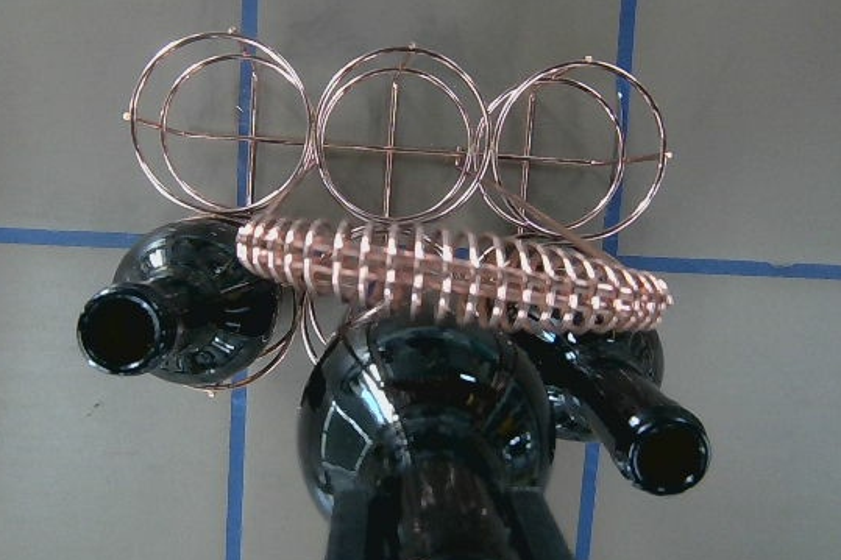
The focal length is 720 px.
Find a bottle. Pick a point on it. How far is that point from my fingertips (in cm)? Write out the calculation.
Where the fingertips would meet: at (438, 534), depth ≈ 16.0 cm
Bottle: at (184, 315), depth ≈ 23.1 cm
Ahead = object depth - fingertip depth = 23.1 - 16.0 = 7.1 cm
Right of the fingertips ≈ -7.7 cm
Down from the fingertips ≈ -4.3 cm
Distance = sqrt(ahead^2 + right^2 + down^2) = sqrt(7.1^2 + (-7.7)^2 + (-4.3)^2) = 11.3 cm
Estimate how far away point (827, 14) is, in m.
0.461
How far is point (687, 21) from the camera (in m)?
0.458
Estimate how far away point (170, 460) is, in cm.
48.0
